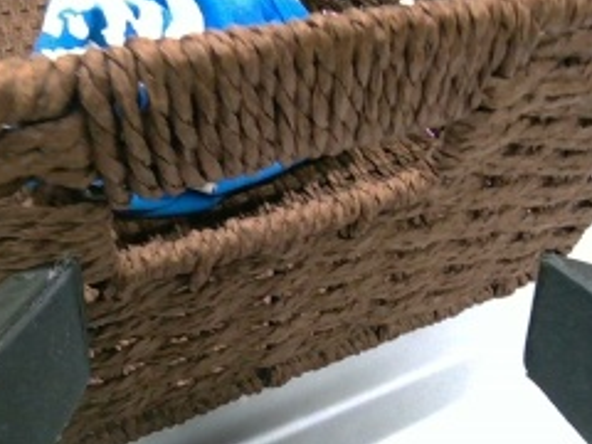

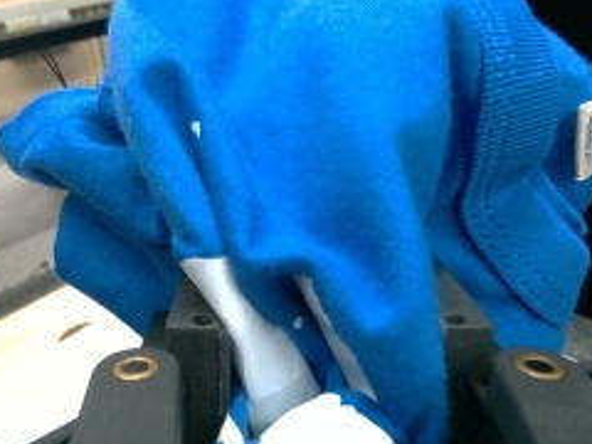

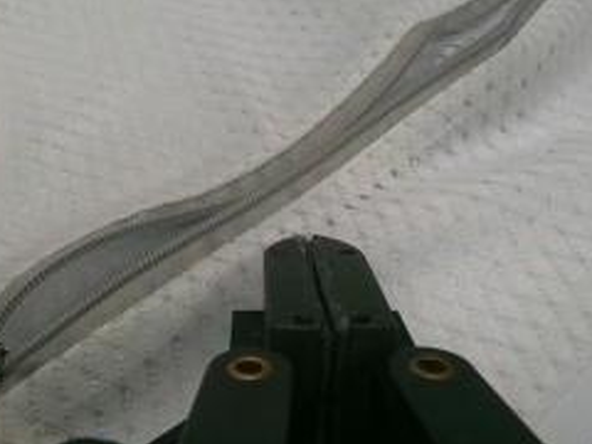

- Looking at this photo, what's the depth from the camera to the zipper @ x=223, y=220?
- 10.5 centimetres
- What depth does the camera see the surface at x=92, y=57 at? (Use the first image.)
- 7.6 centimetres
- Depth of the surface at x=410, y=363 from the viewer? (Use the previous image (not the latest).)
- 7.6 centimetres
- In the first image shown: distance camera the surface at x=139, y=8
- 18.6 centimetres
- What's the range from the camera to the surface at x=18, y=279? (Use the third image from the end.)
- 8.0 centimetres
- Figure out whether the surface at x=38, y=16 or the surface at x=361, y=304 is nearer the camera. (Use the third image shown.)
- the surface at x=361, y=304
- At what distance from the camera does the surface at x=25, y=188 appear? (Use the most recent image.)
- 12.8 centimetres
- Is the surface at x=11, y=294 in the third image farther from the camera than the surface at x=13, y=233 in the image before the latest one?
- no
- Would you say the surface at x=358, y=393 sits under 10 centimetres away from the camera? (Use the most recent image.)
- yes
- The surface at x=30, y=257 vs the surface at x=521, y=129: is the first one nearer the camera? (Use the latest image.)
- yes
